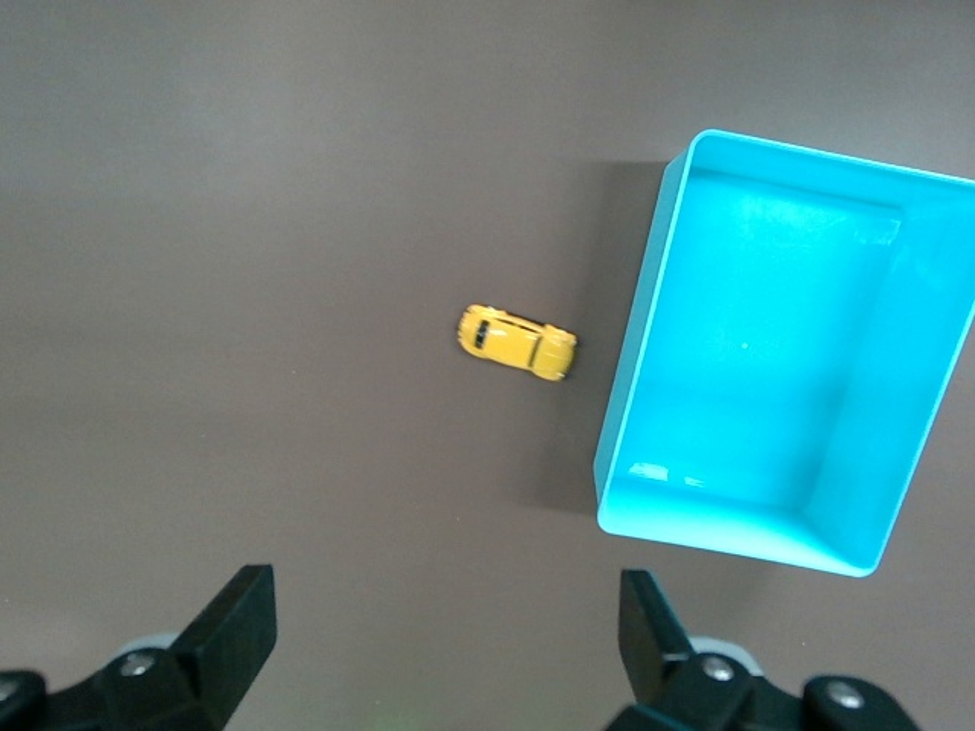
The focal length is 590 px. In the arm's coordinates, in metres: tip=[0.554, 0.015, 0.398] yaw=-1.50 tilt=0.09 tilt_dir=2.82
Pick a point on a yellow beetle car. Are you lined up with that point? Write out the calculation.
Yellow beetle car: pixel (498, 335)
Going straight down, the gripper lands at: (489, 350)
Error right in the picture ~ 0.008 m
Error up in the picture ~ 0.014 m
Picture right, in the arm's axes = (cos(yaw), sin(yaw)) = (cos(-1.50), sin(-1.50)) = (0.071, -0.997)
Picture up, in the arm's axes = (-sin(yaw), cos(yaw)) = (0.997, 0.071)
Move = error right * picture right + error up * picture up = 0.008 * (0.071, -0.997) + 0.014 * (0.997, 0.071) = (0.015, -0.007) m
New position = tip + move = (0.554, 0.015) + (0.015, -0.007) = (0.569, 0.008) m
Length of the move = sqrt(0.015**2 + (-0.007)**2) = 0.017 m
Lined up (within 0.02 m)? 0.017 < 0.02, so yes
